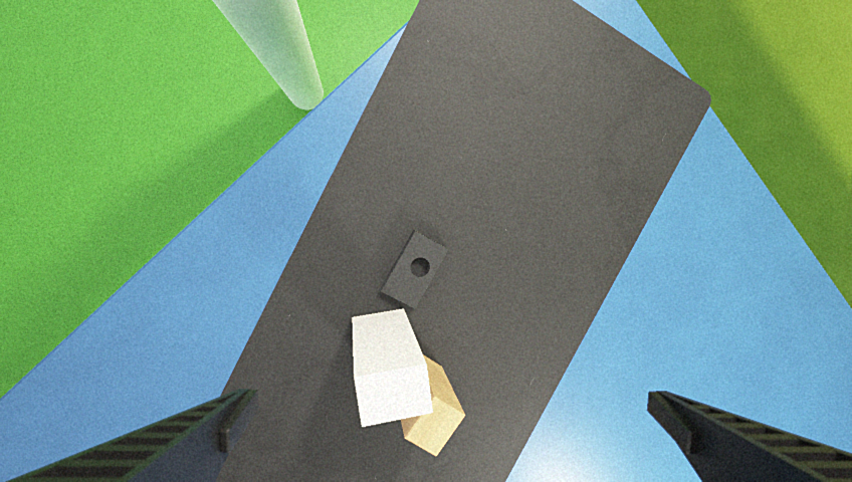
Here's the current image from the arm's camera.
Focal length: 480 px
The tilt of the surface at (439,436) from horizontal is 0°.
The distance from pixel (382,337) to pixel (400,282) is 6.9 cm.
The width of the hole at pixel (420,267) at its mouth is 1.8 cm.
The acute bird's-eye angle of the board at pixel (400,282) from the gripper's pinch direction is 61°.
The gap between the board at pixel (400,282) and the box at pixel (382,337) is 0.6 cm.
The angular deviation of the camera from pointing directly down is 12°.
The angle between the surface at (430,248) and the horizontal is 1°.
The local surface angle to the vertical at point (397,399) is 90°.
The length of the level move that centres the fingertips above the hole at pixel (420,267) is 4.4 cm.
